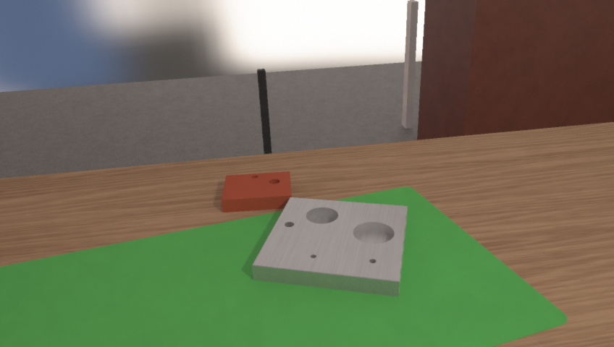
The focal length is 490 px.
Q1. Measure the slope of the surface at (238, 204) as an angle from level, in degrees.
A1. 90

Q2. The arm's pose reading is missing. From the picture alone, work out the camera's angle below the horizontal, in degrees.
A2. 25

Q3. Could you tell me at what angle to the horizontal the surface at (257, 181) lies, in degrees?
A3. 4

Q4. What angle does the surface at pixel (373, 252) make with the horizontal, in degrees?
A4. 0

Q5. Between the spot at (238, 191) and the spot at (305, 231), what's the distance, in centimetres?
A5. 11

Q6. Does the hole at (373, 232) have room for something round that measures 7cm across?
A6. no

